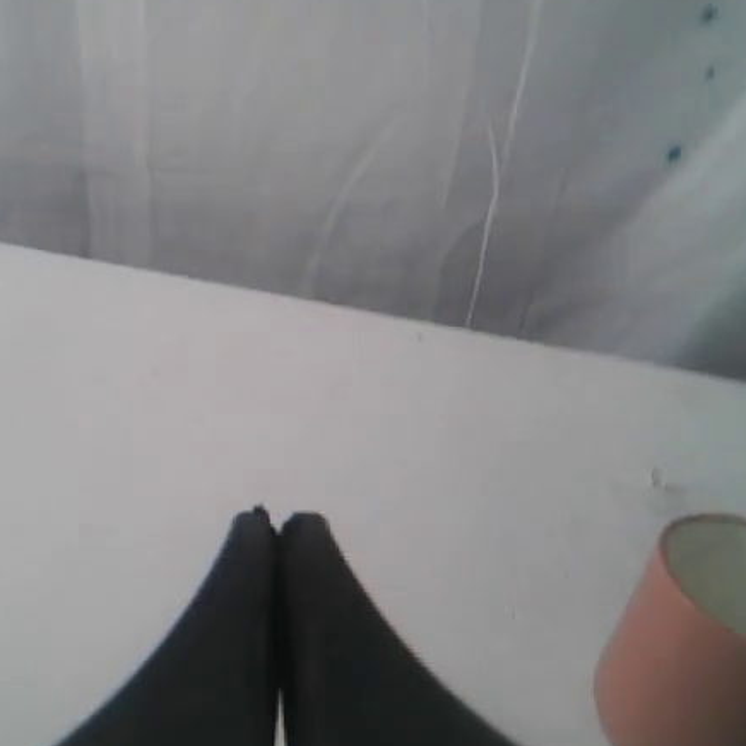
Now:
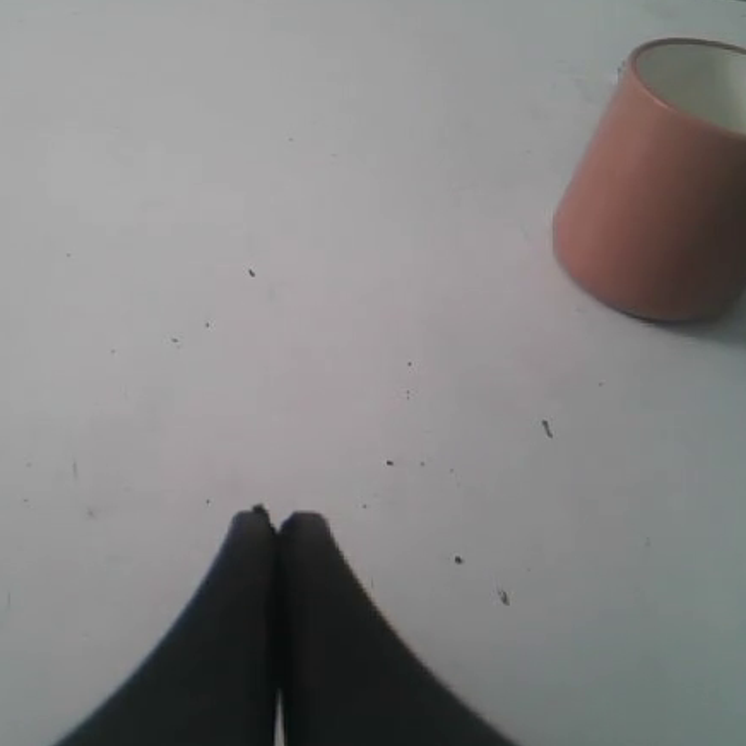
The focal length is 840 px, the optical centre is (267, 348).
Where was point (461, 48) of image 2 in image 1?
[499, 445]
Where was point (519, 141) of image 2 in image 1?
[557, 561]
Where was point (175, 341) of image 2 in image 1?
out of view
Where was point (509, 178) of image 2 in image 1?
[548, 610]
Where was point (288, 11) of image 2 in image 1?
[337, 398]
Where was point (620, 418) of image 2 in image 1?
out of view
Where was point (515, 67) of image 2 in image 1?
[552, 469]
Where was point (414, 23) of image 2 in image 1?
[455, 413]
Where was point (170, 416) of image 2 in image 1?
out of view
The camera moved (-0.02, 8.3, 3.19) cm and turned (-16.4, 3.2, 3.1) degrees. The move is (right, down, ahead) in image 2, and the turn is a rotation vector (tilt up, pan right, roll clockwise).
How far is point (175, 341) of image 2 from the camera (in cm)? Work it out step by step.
In image 1: out of view, so can't triangulate
Estimated depth ≈ 30.9 cm
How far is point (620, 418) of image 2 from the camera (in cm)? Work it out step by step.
In image 1: out of view, so can't triangulate
Estimated depth ≈ 30.8 cm
